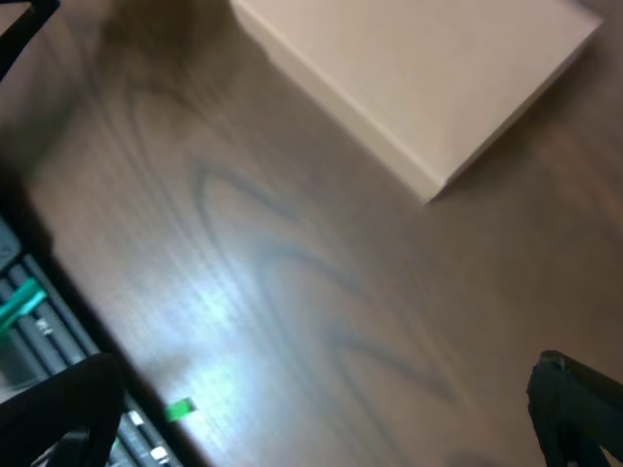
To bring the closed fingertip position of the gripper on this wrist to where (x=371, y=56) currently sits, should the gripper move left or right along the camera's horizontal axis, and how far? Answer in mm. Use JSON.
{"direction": "right", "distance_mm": 36}

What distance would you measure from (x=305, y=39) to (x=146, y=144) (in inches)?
8.01

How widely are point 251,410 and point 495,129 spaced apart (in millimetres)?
292

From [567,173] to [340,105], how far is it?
0.195m

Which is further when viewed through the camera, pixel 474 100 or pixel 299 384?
pixel 299 384

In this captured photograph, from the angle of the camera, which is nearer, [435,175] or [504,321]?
[435,175]

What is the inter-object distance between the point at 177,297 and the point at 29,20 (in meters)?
0.231

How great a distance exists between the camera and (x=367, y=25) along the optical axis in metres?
0.265

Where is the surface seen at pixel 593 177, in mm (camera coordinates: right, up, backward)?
(226, 45, -330)

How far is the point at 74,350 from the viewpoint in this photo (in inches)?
14.79

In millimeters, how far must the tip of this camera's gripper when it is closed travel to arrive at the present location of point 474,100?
215

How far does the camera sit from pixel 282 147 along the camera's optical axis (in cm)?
37.6

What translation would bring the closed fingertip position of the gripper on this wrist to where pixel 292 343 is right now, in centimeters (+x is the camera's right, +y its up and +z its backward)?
(-1.8, -5.9, -26.6)

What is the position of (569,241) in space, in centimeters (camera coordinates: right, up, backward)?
(20.5, -0.7, -32.9)

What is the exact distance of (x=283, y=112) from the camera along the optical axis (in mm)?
378

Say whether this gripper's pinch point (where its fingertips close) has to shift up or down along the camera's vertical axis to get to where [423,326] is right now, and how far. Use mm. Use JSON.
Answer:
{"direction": "down", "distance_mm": 42}

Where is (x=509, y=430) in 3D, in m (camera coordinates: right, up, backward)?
(0.156, -0.155, -0.326)

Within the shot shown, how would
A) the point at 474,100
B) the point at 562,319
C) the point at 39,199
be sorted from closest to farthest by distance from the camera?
the point at 474,100, the point at 562,319, the point at 39,199

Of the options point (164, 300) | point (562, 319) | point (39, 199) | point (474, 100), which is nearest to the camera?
point (474, 100)

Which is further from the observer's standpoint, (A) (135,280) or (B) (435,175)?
(A) (135,280)

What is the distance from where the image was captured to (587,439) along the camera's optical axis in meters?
0.080

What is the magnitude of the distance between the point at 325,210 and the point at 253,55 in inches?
6.31

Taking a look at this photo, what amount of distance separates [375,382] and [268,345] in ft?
0.314

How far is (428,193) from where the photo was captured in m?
0.307

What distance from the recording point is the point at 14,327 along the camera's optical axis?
386 mm

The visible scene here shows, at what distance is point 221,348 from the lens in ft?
1.218

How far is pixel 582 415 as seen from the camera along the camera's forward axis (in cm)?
7.6
